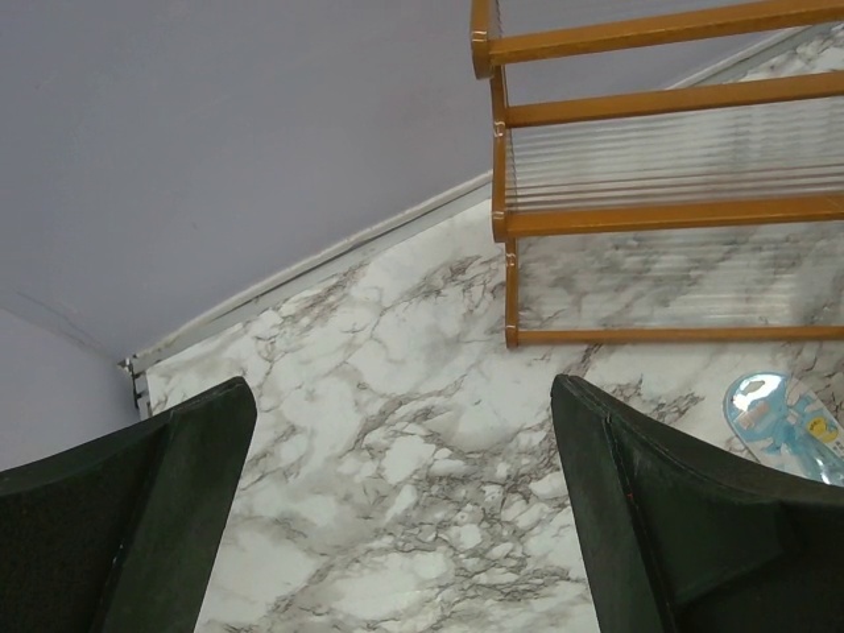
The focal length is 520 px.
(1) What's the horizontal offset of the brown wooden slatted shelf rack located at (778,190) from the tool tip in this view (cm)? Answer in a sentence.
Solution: Centering the tool tip on the brown wooden slatted shelf rack located at (778,190) calls for a sideways translation of 29.0 cm to the right.
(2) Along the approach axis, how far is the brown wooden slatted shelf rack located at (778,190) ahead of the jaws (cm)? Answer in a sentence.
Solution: The approach depth from the fingertips to the brown wooden slatted shelf rack located at (778,190) is about 25.9 cm.
